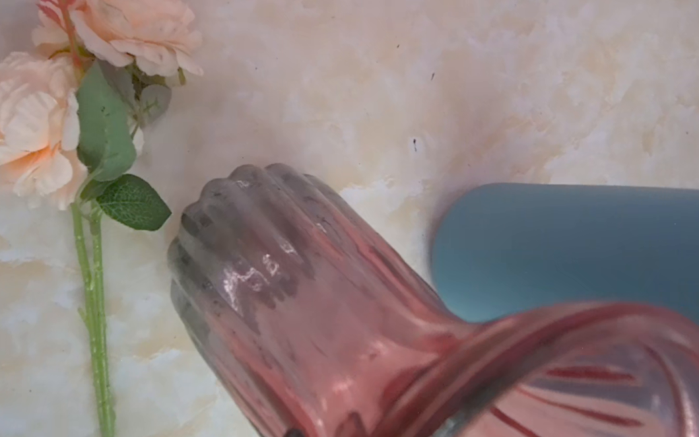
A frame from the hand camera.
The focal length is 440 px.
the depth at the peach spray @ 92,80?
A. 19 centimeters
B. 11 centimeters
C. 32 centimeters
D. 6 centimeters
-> A
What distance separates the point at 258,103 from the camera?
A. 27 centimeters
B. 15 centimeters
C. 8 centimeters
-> A
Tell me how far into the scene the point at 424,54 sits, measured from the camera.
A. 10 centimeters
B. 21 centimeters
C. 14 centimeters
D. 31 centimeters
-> D
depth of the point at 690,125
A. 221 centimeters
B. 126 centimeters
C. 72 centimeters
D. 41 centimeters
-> D
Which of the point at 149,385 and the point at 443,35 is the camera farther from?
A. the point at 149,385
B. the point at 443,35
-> B
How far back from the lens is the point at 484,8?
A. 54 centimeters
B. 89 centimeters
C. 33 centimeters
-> C
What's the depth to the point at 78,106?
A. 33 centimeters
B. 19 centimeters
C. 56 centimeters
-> B
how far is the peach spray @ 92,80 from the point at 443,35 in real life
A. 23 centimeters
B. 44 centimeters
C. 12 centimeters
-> A
